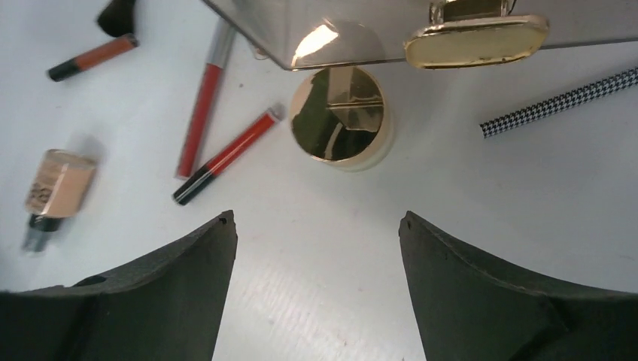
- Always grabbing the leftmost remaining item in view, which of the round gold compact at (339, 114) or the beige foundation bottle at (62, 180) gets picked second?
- The round gold compact.
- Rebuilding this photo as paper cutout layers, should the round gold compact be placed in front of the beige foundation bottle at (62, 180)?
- Yes.
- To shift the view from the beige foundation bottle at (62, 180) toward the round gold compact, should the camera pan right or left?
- Right.
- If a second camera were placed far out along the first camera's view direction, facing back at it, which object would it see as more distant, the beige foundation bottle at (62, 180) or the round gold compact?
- The round gold compact.
